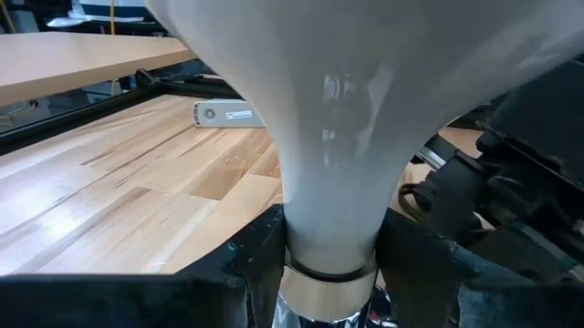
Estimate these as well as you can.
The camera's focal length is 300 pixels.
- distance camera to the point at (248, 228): 3 in
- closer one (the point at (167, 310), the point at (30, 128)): the point at (167, 310)
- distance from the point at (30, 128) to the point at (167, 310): 17 in
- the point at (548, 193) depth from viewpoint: 6 in
